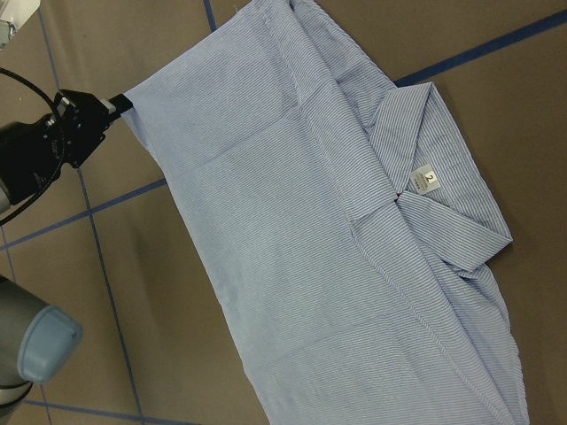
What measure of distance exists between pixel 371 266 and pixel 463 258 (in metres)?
0.093

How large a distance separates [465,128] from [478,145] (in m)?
0.020

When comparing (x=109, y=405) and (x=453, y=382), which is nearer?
(x=453, y=382)

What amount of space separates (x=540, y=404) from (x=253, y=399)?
35.8 cm

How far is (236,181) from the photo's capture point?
54.1cm

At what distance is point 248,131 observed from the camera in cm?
51.8

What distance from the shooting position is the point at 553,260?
1.161 ft

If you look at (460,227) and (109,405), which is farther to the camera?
(109,405)

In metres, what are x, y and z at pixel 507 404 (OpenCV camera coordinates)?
(0.210, 0.182, 0.384)

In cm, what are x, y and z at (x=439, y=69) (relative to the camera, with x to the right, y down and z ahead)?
(14.5, -13.2, 38.2)

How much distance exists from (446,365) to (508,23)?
12.73 inches

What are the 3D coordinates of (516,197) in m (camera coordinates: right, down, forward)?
(0.205, -0.013, 0.362)

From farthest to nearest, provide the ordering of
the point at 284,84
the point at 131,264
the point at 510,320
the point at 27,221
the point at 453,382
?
the point at 27,221 > the point at 131,264 > the point at 284,84 > the point at 453,382 > the point at 510,320

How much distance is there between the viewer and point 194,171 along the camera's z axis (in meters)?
0.579

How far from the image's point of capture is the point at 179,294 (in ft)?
2.093

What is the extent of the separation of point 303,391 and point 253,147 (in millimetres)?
314

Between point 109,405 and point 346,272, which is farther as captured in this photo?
point 109,405

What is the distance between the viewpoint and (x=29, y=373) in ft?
1.412

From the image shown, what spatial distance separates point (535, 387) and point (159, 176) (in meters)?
0.536

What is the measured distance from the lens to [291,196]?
49.6cm

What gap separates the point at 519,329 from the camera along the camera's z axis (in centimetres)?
37.7

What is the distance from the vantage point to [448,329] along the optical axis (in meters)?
0.402

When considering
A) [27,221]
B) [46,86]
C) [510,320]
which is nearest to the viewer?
[510,320]
